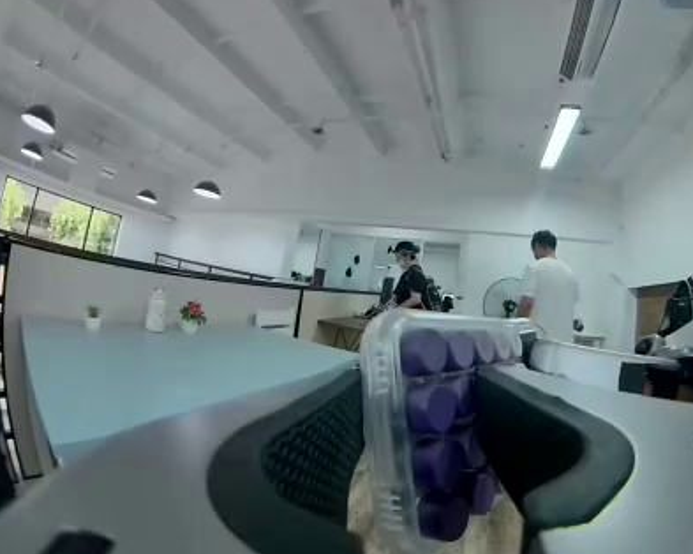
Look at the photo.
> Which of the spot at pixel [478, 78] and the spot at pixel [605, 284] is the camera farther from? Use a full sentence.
Depth comparison of the spot at pixel [478, 78] and the spot at pixel [605, 284]: the farther is the spot at pixel [605, 284].
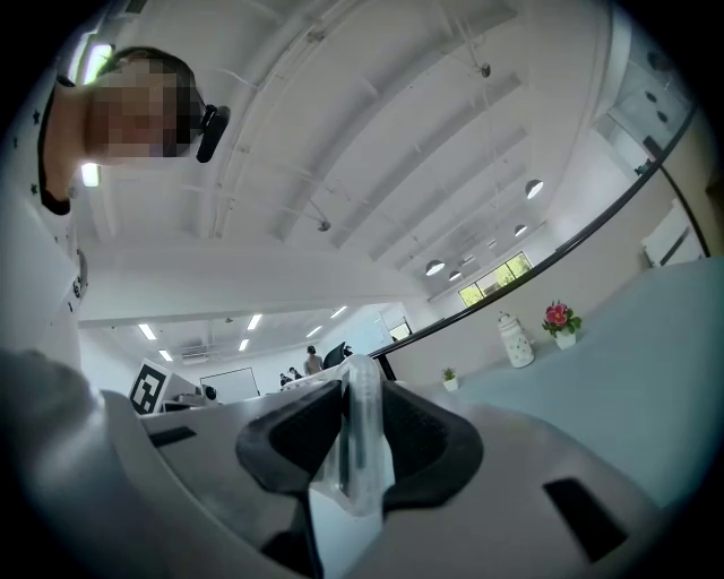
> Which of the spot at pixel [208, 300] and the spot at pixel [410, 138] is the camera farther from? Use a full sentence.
Depth comparison of the spot at pixel [208, 300] and the spot at pixel [410, 138]: the farther is the spot at pixel [410, 138].
